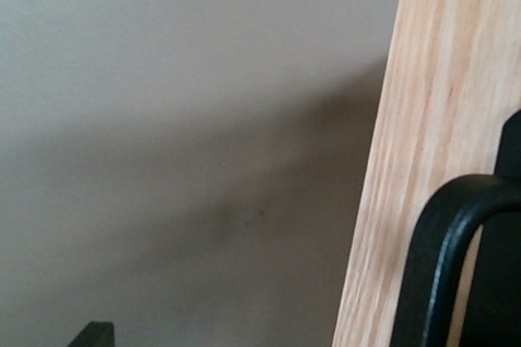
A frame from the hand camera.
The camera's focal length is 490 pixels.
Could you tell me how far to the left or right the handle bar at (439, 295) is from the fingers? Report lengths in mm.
47 millimetres right
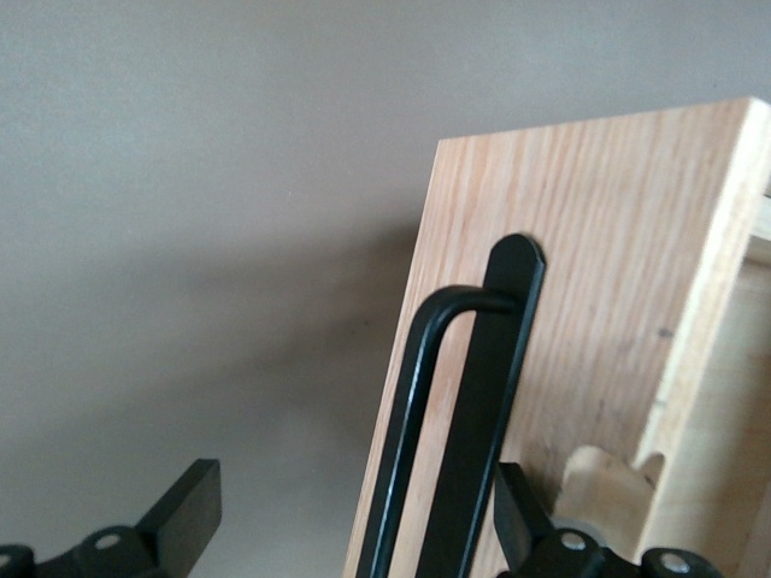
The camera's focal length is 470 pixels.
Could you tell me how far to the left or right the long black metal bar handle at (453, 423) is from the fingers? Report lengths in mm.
37 millimetres right
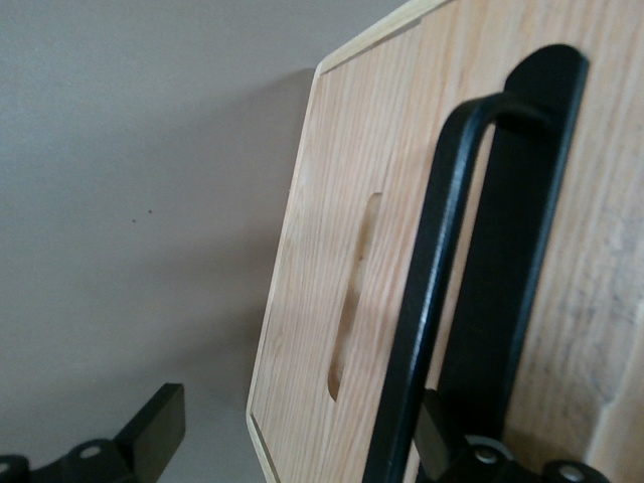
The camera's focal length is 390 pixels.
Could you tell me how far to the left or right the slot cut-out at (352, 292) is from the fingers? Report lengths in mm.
28 millimetres right
